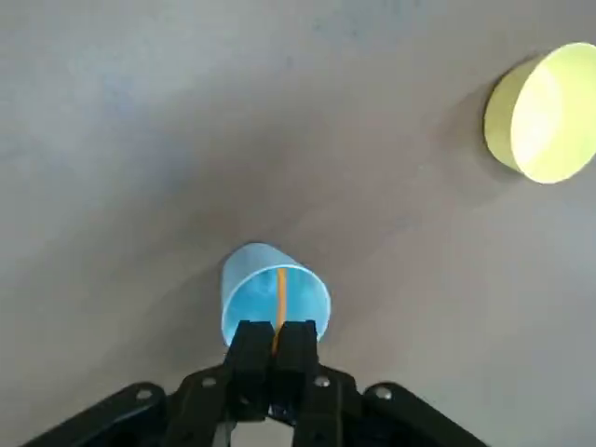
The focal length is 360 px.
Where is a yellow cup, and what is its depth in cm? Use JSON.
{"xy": [546, 116], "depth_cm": 36.2}
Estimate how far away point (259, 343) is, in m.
0.13
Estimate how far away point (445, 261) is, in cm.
38.5
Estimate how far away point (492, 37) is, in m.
0.32
